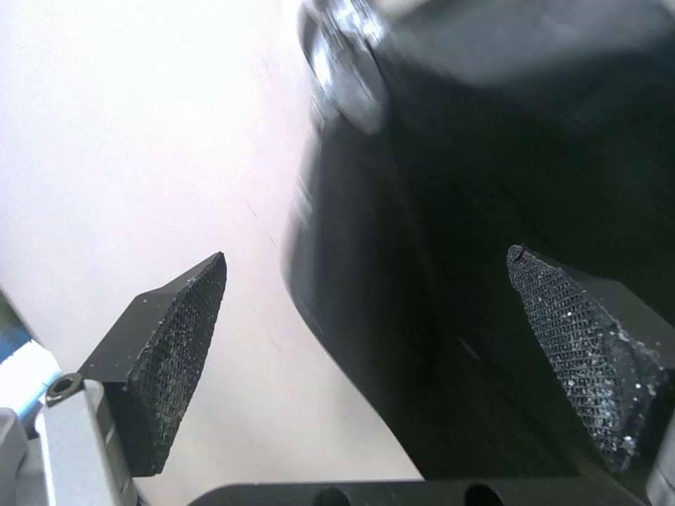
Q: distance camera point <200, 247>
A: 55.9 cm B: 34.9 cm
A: A: 55.9 cm
